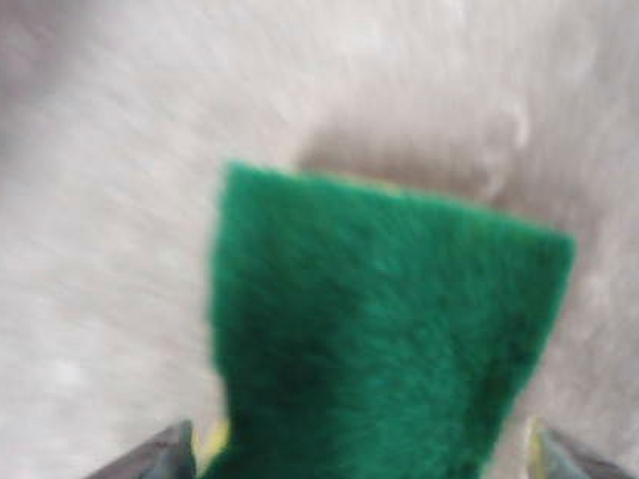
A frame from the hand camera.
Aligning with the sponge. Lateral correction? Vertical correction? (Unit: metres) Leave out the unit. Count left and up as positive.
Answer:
-0.004, 0.024
